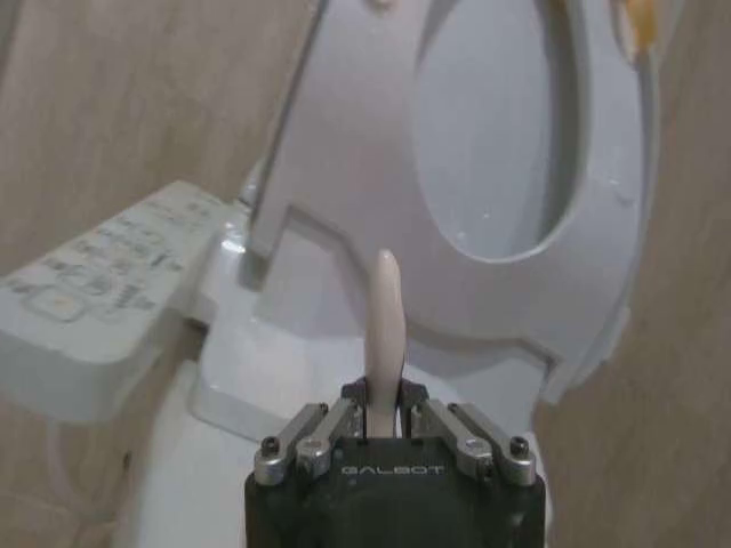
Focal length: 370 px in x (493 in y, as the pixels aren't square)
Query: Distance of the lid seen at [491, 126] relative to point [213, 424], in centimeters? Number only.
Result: 37
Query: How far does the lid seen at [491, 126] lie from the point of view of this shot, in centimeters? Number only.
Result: 42
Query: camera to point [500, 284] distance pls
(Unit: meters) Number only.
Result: 0.37
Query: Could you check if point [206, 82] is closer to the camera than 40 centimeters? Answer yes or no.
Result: no
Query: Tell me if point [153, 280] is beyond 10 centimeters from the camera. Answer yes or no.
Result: yes
